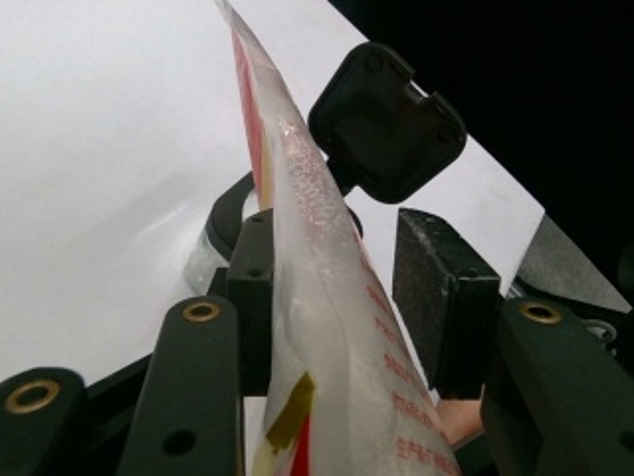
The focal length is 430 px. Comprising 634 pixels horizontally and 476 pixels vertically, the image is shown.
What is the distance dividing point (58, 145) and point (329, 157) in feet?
0.60

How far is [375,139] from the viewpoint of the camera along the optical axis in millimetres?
224

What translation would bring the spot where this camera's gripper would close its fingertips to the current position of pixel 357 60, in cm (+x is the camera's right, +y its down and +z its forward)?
(1.4, -8.7, 9.5)

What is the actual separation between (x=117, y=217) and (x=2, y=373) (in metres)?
0.11

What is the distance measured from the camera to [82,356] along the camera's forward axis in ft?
0.77

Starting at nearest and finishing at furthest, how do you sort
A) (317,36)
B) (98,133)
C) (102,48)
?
(98,133)
(102,48)
(317,36)

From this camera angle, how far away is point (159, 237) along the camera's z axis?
11.12 inches

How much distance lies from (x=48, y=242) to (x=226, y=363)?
0.789 feet

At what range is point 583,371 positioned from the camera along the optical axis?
6.3 cm

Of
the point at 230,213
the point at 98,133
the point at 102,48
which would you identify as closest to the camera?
the point at 230,213

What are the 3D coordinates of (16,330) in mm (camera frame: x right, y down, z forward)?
(-164, 50, 226)

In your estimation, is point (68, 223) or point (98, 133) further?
point (98, 133)

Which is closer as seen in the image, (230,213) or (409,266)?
(409,266)

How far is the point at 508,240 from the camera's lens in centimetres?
43.0

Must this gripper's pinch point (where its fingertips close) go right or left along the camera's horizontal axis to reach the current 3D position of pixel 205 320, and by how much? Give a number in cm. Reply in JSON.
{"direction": "left", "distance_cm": 2.4}

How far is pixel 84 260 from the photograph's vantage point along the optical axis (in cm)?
25.6

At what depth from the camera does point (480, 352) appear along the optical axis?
0.08 metres

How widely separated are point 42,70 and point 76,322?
0.601 feet

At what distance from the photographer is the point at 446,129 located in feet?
0.66

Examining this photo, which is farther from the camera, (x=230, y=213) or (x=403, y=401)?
(x=230, y=213)

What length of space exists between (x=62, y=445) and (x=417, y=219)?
84 mm

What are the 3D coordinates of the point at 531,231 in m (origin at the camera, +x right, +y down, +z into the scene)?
(0.222, -0.007, 0.452)

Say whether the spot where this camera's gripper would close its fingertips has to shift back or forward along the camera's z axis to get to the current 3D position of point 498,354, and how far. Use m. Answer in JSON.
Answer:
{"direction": "back", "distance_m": 0.033}

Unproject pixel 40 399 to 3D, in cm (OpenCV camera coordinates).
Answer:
(-3.9, 2.3, 5.8)

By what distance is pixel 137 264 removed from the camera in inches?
10.59

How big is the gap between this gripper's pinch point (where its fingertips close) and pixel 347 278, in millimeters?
31

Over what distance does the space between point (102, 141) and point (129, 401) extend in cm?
26.8
